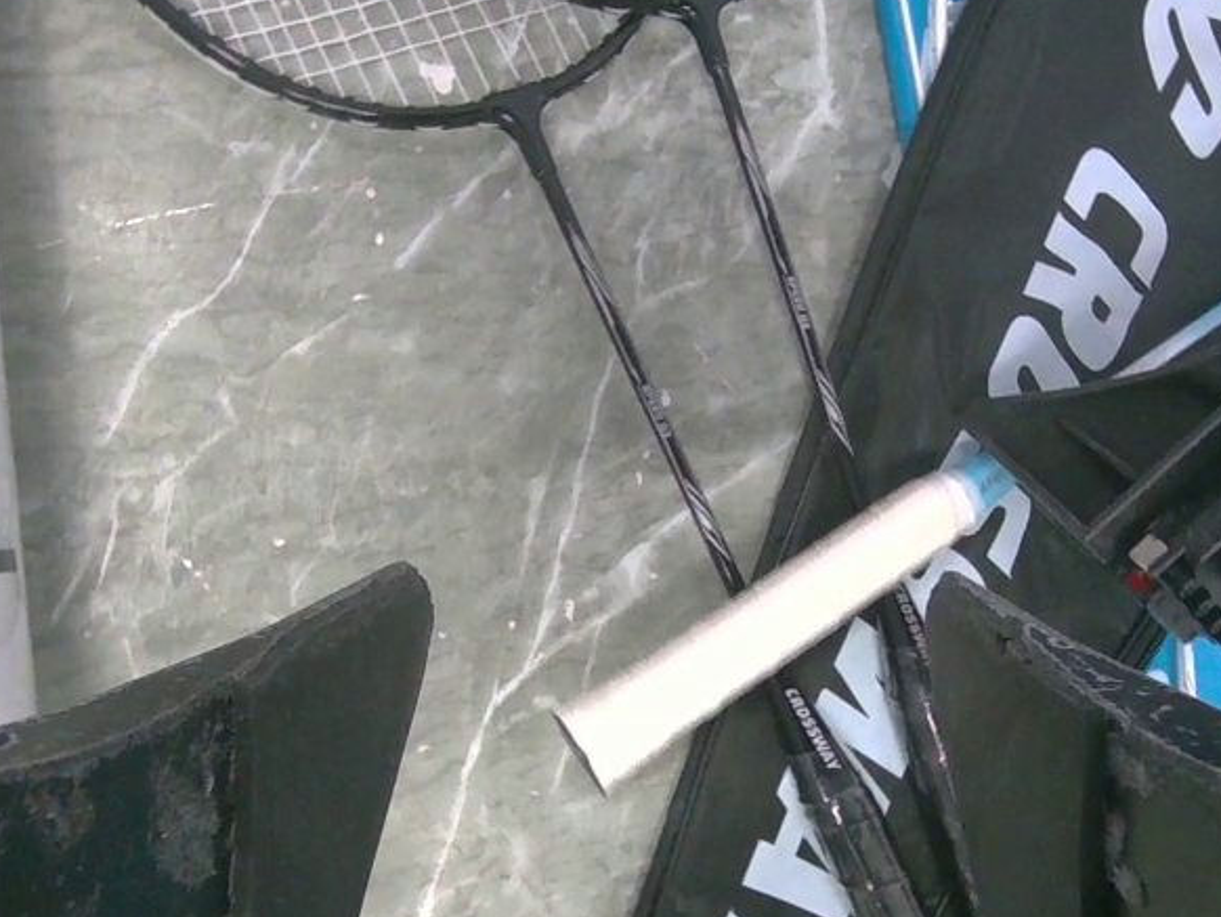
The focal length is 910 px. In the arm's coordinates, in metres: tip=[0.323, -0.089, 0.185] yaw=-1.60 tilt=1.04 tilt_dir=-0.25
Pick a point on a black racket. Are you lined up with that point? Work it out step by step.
Black racket: pixel (420, 47)
Going straight down, the gripper lands at: (517, 580)
Gap right in the image ≈ -0.042 m
Gap up in the image ≈ 0.180 m
Image right, in the arm's axes = (cos(yaw), sin(yaw)) = (cos(-1.60), sin(-1.60)) = (-0.029, -1.000)
Image up, in the arm's axes = (-sin(yaw), cos(yaw)) = (1.000, -0.029)
Move = gap right × image right + gap up × image up = -0.042 × (-0.029, -1.000) + 0.180 × (1.000, -0.029) = (0.181, 0.037) m
New position = tip + move = (0.323, -0.089) + (0.181, 0.037) = (0.504, -0.052) m
Distance to move = √(0.181² + 0.037²) = 0.185 m
Lined up (within 0.02 m)? 0.185 ≥ 0.02, so no
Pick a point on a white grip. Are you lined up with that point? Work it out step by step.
White grip: pixel (684, 683)
Going straight down, the gripper lands at: (517, 580)
Gap right in the image ≈ 0.048 m
Gap up in the image ≈ -0.032 m
Image right, in the arm's axes = (cos(yaw), sin(yaw)) = (cos(-1.60), sin(-1.60)) = (-0.029, -1.000)
Image up, in the arm's axes = (-sin(yaw), cos(yaw)) = (1.000, -0.029)
Move = gap right × image right + gap up × image up = 0.048 × (-0.029, -1.000) + (-0.032) × (1.000, -0.029) = (-0.033, -0.047) m
New position = tip + move = (0.323, -0.089) + (-0.033, -0.047) = (0.290, -0.136) m
Distance to move = √((-0.033)² + (-0.047)²) = 0.057 m
Lined up (within 0.02 m)? 0.057 ≥ 0.02, so no
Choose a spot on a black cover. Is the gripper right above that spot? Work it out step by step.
Black cover: pixel (1056, 99)
Going straight down, the gripper lands at: (517, 580)
Gap right in the image ≈ 0.201 m
Gap up in the image ≈ 0.196 m
Image right, in the arm's axes = (cos(yaw), sin(yaw)) = (cos(-1.60), sin(-1.60)) = (-0.029, -1.000)
Image up, in the arm's axes = (-sin(yaw), cos(yaw)) = (1.000, -0.029)
Move = gap right × image right + gap up × image up = 0.201 × (-0.029, -1.000) + 0.196 × (1.000, -0.029) = (0.190, -0.207) m
New position = tip + move = (0.323, -0.089) + (0.190, -0.207) = (0.513, -0.296) m
Distance to move = √(0.190² + (-0.207)²) = 0.281 m
Lined up (within 0.02 m)? 0.281 ≥ 0.02, so no
